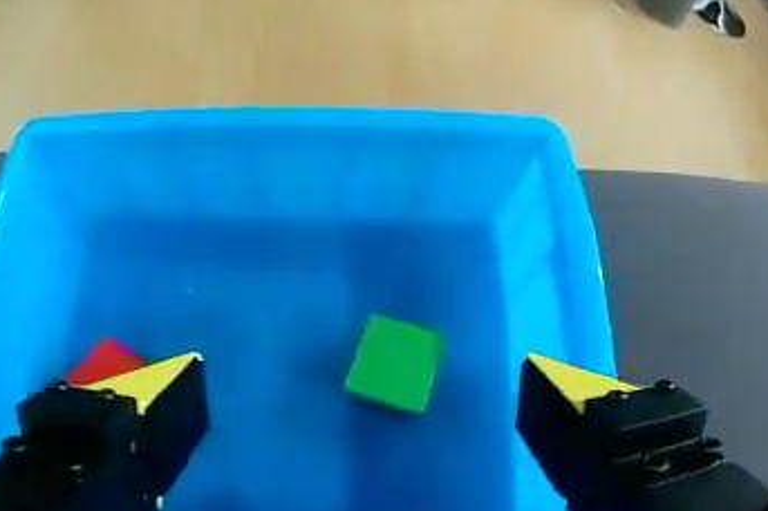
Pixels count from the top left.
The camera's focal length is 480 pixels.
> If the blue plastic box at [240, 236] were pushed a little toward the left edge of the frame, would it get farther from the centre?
yes
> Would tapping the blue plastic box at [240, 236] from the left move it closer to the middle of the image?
yes
